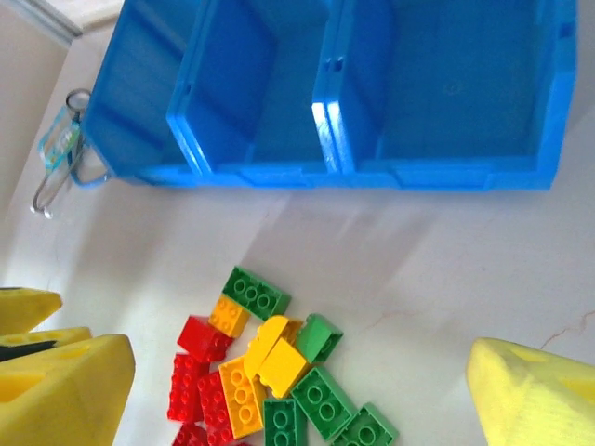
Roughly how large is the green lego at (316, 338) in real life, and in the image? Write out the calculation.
Actual size ≈ 3.6 cm
Endpoints: (304, 357), (328, 321)
Size in pixels = √((328 - 304)² + (357 - 321)²) = 43 px
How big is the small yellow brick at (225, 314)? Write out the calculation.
Actual size ≈ 3.5 cm
Endpoints: (214, 309), (245, 325)
Size in pixels = √((245 - 214)² + (325 - 309)²) = 35 px
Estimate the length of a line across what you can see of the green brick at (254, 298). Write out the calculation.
Actual size ≈ 3.2 cm
Endpoints: (247, 310), (264, 282)
Size in pixels = √((264 - 247)² + (310 - 282)²) = 33 px
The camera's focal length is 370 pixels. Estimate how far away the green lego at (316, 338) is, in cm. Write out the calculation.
Distance from the camera = focal length × actual size / size in pixels = 370 × 3.6 / 43 = 31.0 cm
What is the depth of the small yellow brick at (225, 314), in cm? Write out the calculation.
Distance from the camera = focal length × actual size / size in pixels = 370 × 3.5 / 35 = 37.0 cm
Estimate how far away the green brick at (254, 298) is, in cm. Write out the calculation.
Distance from the camera = focal length × actual size / size in pixels = 370 × 3.2 / 33 = 35.9 cm
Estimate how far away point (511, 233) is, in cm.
29.2
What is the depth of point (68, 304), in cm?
50.4
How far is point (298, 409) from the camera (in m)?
0.305
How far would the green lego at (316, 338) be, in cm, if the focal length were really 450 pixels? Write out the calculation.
Distance from the camera = focal length × actual size / size in pixels = 450 × 3.6 / 43 = 37.7 cm
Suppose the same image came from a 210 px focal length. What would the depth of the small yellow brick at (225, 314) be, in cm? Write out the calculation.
Distance from the camera = focal length × actual size / size in pixels = 210 × 3.5 / 35 = 21.0 cm
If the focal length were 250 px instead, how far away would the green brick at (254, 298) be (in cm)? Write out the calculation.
Distance from the camera = focal length × actual size / size in pixels = 250 × 3.2 / 33 = 24.2 cm
